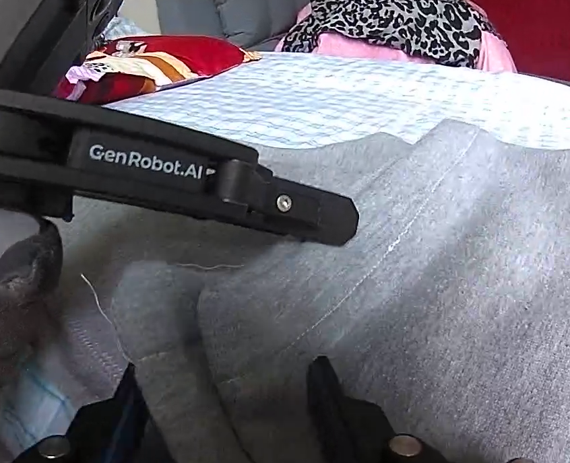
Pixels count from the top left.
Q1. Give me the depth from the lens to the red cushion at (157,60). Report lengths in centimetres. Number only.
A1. 73.0

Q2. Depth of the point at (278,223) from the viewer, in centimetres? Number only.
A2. 14.1

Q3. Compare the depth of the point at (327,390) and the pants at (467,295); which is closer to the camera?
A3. point at (327,390)

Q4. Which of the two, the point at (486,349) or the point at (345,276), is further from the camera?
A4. point at (345,276)

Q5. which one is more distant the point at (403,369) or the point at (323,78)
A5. point at (323,78)

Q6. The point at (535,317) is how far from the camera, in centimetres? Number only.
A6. 12.0

